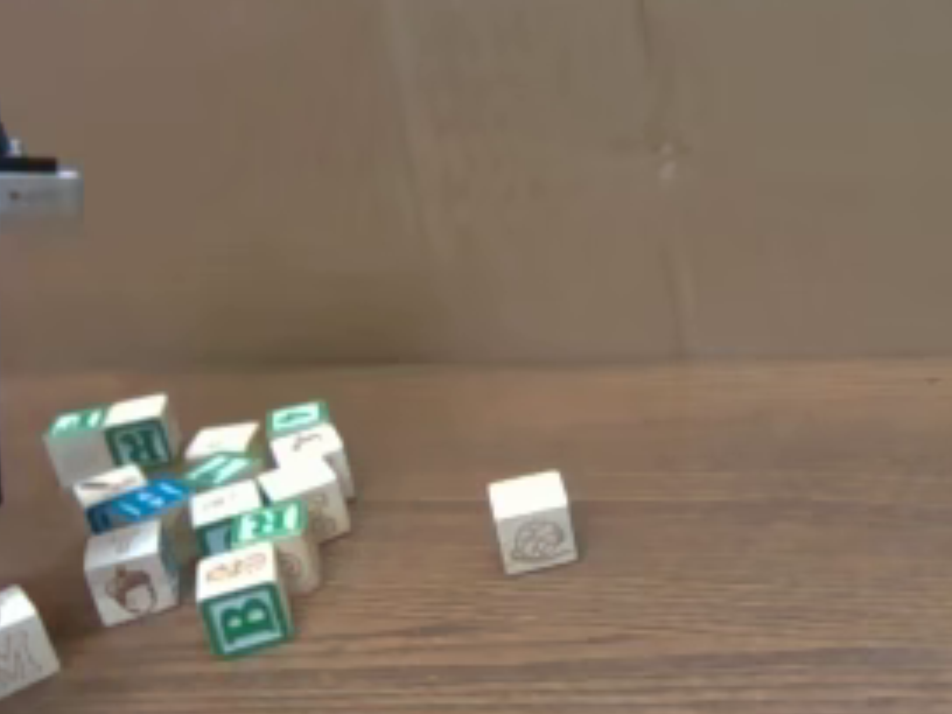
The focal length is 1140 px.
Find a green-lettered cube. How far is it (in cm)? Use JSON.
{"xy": [236, 586], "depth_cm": 43.8}
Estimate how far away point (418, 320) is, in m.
0.695
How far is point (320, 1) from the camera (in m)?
0.620
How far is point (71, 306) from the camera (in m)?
0.774
